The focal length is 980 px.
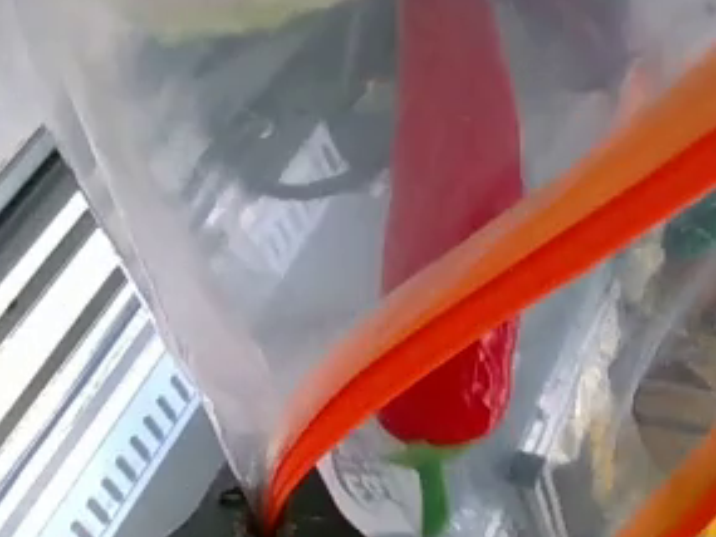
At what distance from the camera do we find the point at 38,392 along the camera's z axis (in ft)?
1.213

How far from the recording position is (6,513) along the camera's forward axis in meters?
0.363

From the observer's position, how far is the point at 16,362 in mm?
358

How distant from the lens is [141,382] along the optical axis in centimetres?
41.6

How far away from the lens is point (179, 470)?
44.6 centimetres

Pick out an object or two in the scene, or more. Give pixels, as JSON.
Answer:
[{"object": "orange-red zipper", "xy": [672, 131]}, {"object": "red chili pepper", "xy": [448, 154]}]
